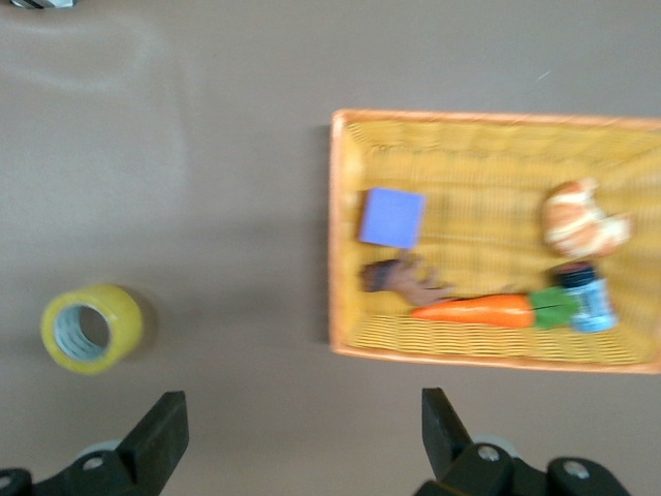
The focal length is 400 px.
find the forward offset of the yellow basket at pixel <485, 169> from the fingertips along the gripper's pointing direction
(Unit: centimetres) ~34.5 centimetres
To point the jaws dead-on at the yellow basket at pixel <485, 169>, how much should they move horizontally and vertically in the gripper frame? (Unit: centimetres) 20.4 centimetres right, 11.9 centimetres up
